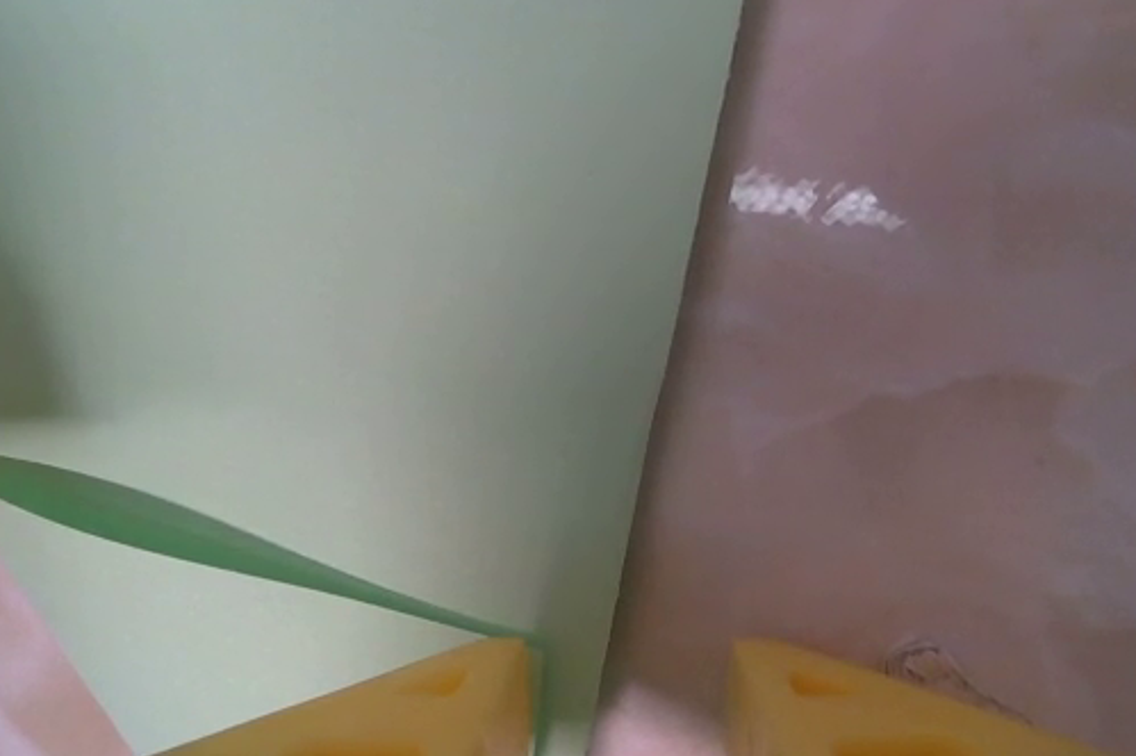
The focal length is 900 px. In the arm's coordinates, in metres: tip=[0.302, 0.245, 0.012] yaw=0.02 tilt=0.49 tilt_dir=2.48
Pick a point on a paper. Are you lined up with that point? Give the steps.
Paper: pixel (317, 92)
Going straight down, the gripper lands at: (643, 664)
Gap right in the picture: about -0.038 m
Gap up in the picture: about 0.062 m
Picture right, in the arm's axes = (cos(yaw), sin(yaw)) = (cos(0.02), sin(0.02)) = (1.000, 0.020)
Picture up, in the arm's axes = (-sin(yaw), cos(yaw)) = (-0.020, 1.000)
Move = gap right * picture right + gap up * picture up = -0.038 * (1.000, 0.020) + 0.062 * (-0.020, 1.000) = (-0.039, 0.061) m
Target = tip + move = (0.302, 0.245) + (-0.039, 0.061) = (0.263, 0.306) m
Length of the move = sqrt((-0.039)^2 + 0.061^2) = 0.072 m
Lined up (within 0.02 m)? 0.072 >= 0.02, so no
